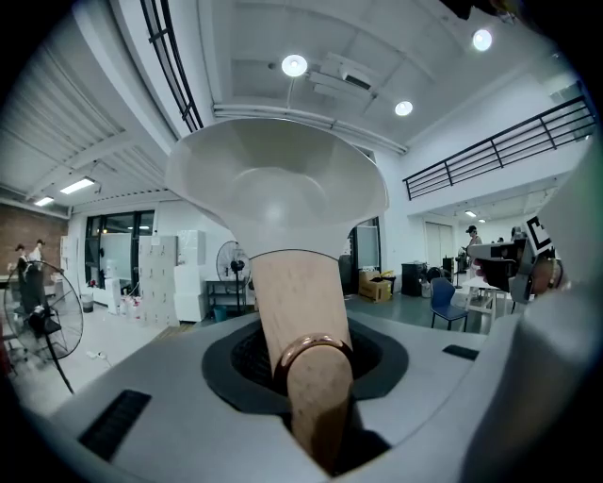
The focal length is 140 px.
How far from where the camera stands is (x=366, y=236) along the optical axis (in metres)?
4.338

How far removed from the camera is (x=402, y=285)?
3.682 m

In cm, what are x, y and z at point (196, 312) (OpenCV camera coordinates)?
(-196.4, 138.2, 211.6)

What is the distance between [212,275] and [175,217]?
62.39 inches

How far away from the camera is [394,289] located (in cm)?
389.5

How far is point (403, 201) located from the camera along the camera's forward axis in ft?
14.818

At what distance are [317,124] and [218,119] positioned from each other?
9.185 ft

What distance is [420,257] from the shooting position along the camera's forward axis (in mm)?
4554

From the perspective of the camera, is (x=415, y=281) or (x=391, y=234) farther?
(x=391, y=234)

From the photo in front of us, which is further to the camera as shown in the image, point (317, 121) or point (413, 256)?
point (413, 256)

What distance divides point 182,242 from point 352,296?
435.3 cm

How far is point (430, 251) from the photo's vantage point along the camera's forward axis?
476.8cm

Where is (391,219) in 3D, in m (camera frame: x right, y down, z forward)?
(2.968, -0.639, 4.260)

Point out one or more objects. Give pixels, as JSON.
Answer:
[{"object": "copper-coloured ring", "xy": [310, 341]}]

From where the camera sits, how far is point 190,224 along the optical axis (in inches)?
105.20

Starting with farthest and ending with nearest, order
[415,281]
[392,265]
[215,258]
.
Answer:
[392,265]
[415,281]
[215,258]

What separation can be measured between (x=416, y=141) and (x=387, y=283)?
535.4 centimetres

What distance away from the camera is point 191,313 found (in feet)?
6.849
